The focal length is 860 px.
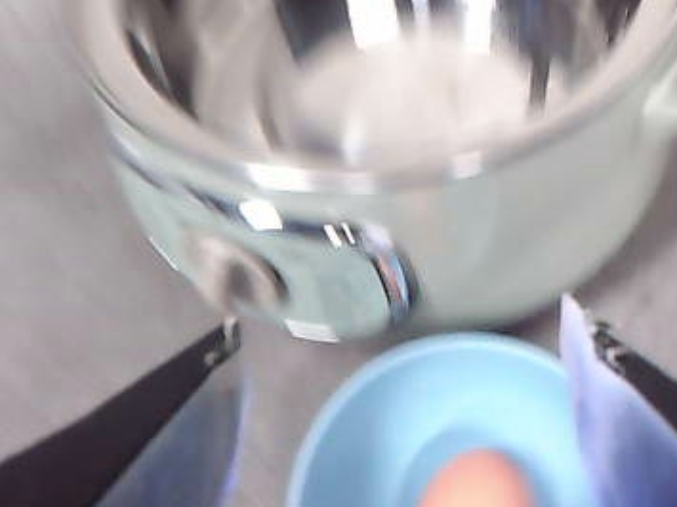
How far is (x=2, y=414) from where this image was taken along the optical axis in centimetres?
39.8

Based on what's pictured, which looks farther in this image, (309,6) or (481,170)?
(309,6)

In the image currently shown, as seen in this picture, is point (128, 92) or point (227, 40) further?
point (227, 40)

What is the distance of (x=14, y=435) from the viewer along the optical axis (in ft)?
1.289

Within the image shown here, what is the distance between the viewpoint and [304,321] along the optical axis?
32.6cm

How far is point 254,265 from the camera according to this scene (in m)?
0.297

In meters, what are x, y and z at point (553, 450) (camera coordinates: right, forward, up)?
(0.081, 0.327, -0.074)

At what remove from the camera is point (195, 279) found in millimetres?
331

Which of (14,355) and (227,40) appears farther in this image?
(14,355)

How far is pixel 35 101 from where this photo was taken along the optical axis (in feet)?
1.593

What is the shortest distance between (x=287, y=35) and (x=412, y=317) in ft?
0.519

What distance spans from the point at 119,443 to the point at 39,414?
1.062 ft

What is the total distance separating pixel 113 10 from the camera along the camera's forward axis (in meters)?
0.323

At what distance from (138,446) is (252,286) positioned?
8.42 inches

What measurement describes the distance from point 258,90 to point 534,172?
0.556ft

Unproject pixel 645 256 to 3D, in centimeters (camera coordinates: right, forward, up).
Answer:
(13.8, 38.0, -0.2)

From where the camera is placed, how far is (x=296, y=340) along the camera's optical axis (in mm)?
391

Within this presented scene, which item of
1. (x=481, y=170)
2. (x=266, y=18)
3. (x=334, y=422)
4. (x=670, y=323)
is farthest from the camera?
(x=266, y=18)

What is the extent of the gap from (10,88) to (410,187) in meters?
0.317

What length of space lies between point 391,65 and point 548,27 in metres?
0.081

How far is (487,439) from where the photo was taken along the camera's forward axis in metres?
0.336

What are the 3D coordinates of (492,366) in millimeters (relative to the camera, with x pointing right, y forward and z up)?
(58, 322, -42)

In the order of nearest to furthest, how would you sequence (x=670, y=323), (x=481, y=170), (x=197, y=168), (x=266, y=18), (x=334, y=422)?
(x=481, y=170), (x=197, y=168), (x=334, y=422), (x=670, y=323), (x=266, y=18)
